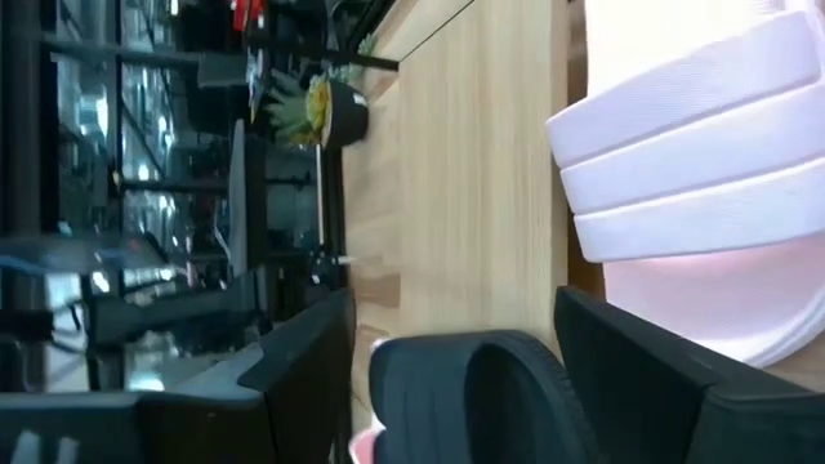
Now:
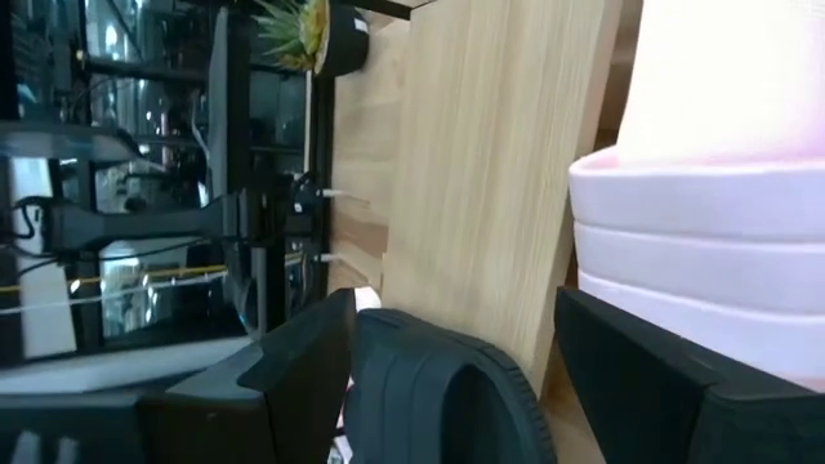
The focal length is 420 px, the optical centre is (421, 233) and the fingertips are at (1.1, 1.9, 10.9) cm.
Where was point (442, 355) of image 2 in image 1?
[460, 344]
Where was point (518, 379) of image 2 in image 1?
[539, 348]
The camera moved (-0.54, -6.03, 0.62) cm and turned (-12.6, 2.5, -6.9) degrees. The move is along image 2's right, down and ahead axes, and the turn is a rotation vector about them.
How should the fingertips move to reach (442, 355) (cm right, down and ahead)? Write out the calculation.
In image 1: (460, 344)
Lens distortion: small
Corrected for the turn = (460, 344) rotated by (12.6, -2.5, 6.9) degrees = (433, 252)
Disparity in y = 252 - 355 = -103 px
Pixels from centre = 252 - 233 = 19 px
Depth = (focal length * move down - pixels from centre * move ahead) / disparity = (420 * (-6.03) - 19 * 0.62) / (-103) = (-2532.6 - 11.78) / (-103) = -2544.38 / (-103) = 24.7 cm
Right of the camera = (x - centre x) * depth / focal length = (442 - 421) * 24.7 / 420 = 1.2 cm
Down from the camera = (y - centre y) * depth / focal length = (355 - 233) * 24.7 / 420 = 7.2 cm
From the fingertips = (right, down, depth) - fingertips = (1.2, 7.2, 24.7) - (1.1, 1.9, 10.9) = (0.1, 5.3, 13.8) cm
Would closing now pinch that exact spot? no
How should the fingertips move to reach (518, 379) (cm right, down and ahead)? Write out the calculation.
In image 1: (539, 348)
Lens distortion: small
Corrected for the turn = (539, 348) rotated by (12.6, -2.5, 6.9) degrees = (507, 264)
Disparity in y = 264 - 379 = -115 px
Pixels from centre = 264 - 233 = 31 px
Depth = (focal length * move down - pixels from centre * move ahead) / disparity = (420 * (-6.03) - 31 * 0.62) / (-115) = (-2532.6 - 19.22) / (-115) = -2551.82 / (-115) = 22.2 cm
Right of the camera = (x - centre x) * depth / focal length = (518 - 421) * 22.2 / 420 = 5.1 cm
Down from the camera = (y - centre y) * depth / focal length = (379 - 233) * 22.2 / 420 = 7.7 cm
From the fingertips = (right, down, depth) - fingertips = (5.1, 7.7, 22.2) - (1.1, 1.9, 10.9) = (4.0, 5.8, 11.3) cm
Would closing now pinch that exact spot? no
